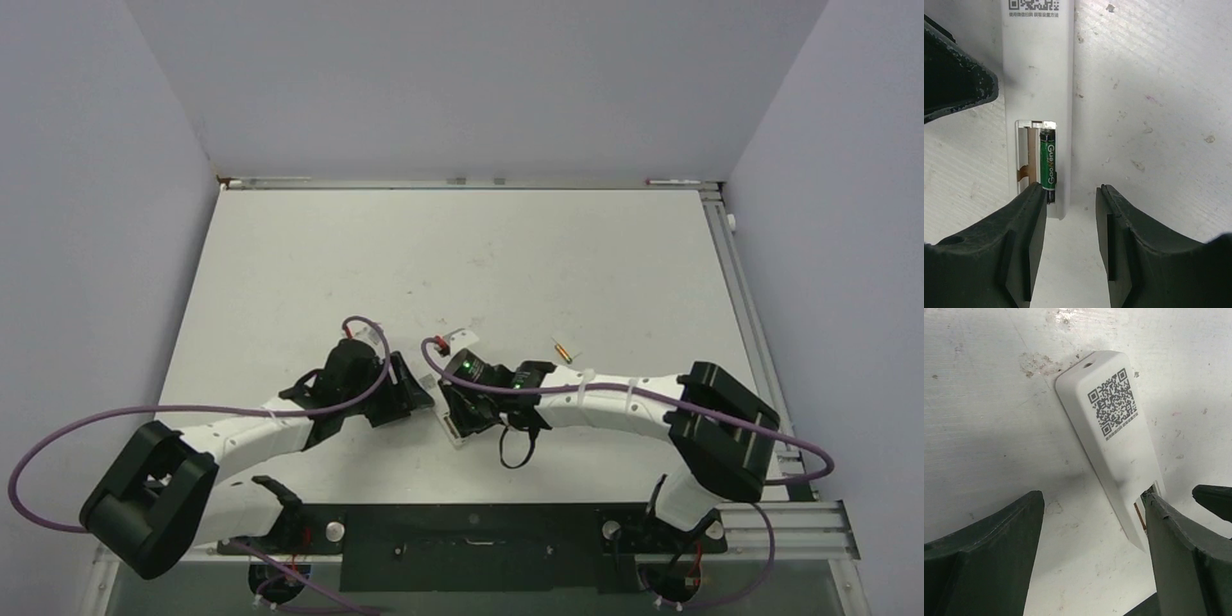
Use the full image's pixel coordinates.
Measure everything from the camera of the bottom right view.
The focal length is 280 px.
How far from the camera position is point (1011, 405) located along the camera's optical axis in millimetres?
131

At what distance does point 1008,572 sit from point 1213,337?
0.21 meters

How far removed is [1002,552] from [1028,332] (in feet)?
0.30

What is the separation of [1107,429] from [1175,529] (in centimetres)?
6.9

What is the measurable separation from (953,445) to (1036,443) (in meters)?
0.04

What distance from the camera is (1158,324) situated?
0.17 metres

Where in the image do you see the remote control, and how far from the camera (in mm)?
[1115, 436], 147 mm

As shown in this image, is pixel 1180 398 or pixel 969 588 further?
pixel 1180 398

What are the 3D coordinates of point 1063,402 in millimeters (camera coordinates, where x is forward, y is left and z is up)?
(142, 7, 30)

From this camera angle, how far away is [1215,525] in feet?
1.08

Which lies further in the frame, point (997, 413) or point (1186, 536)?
point (997, 413)

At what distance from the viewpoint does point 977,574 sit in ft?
0.25

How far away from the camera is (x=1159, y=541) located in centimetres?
10.7

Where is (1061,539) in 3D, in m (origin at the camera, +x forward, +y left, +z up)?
(0.179, 0.010, -0.050)

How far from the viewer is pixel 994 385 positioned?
124mm

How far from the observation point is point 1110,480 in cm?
16.1

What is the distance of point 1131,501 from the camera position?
0.17 meters

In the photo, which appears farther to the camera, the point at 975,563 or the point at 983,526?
the point at 983,526
